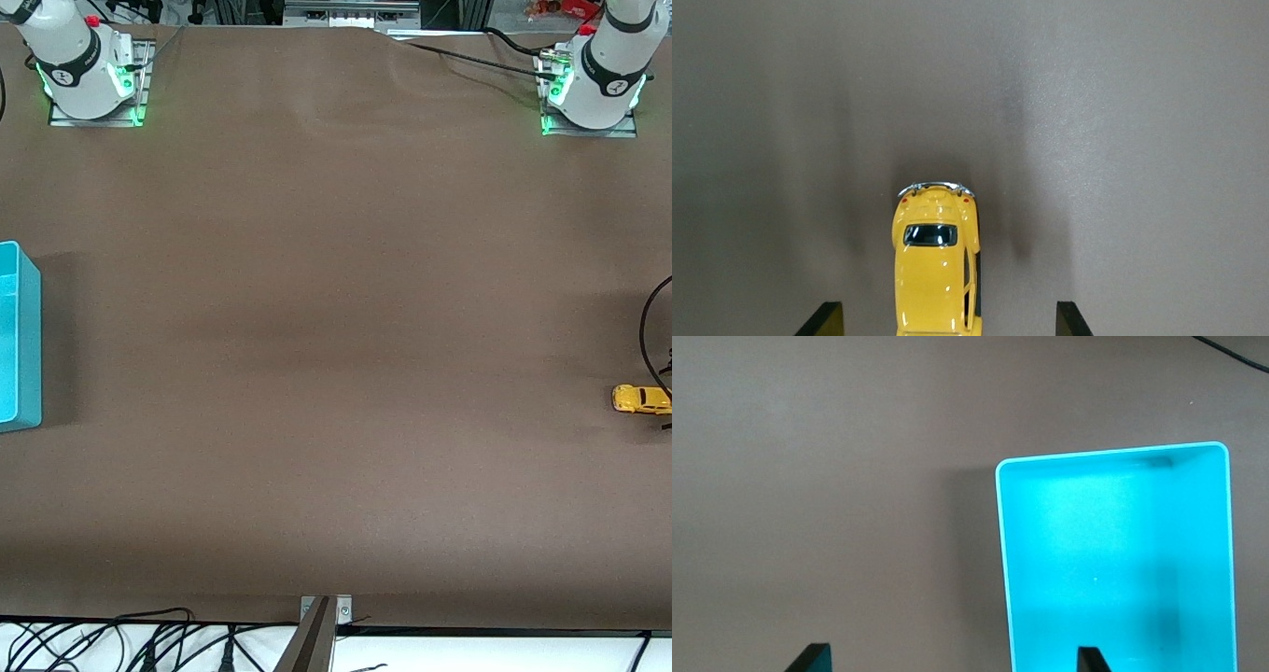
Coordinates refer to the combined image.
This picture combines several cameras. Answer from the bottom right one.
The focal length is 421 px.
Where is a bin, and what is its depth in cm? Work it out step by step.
Pixel: (1113, 454)
Opposite edges: (1007, 611), (1234, 592)
Apparent span = sqrt((1234 - 1007)^2 + (611 - 592)^2) = 228 px
Actual span: about 25.4 cm
Distance from the camera = focal length * actual span / apparent span = 421 * 25.4 / 228 = 46.9 cm
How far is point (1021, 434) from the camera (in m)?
0.513
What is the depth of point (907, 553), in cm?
51.4
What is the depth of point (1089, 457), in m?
0.422
